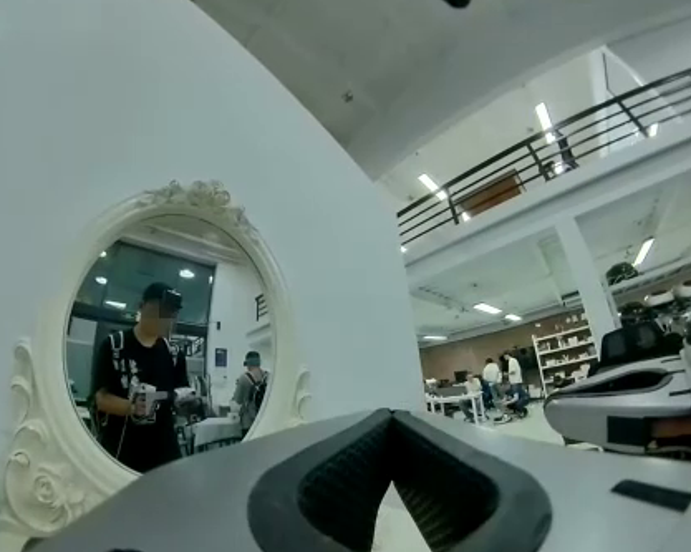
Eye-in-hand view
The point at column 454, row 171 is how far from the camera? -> roughly 4.984m
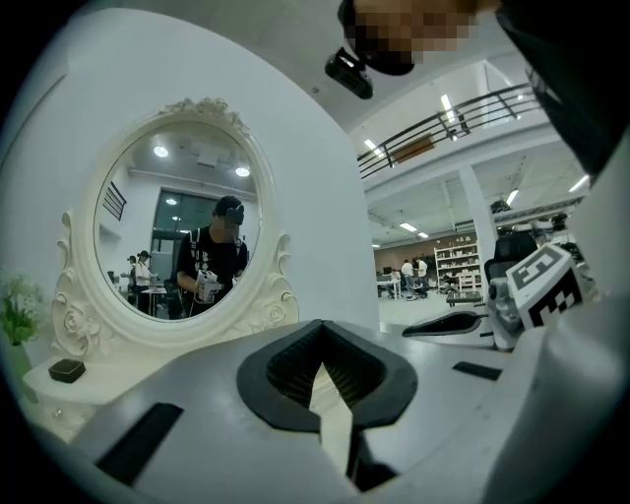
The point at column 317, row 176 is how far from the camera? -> roughly 0.599m
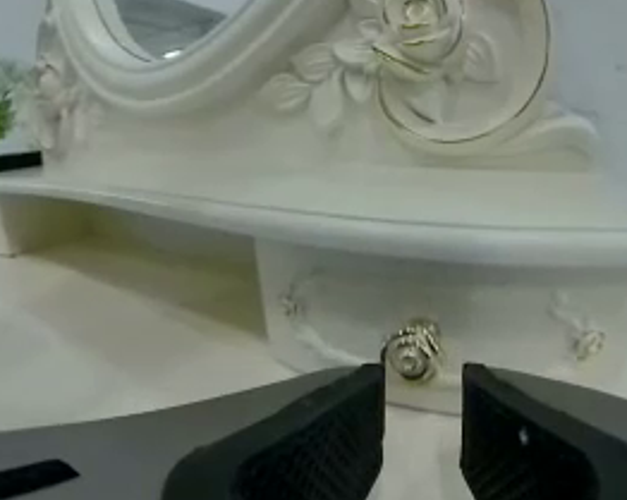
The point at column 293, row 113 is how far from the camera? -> roughly 0.264m
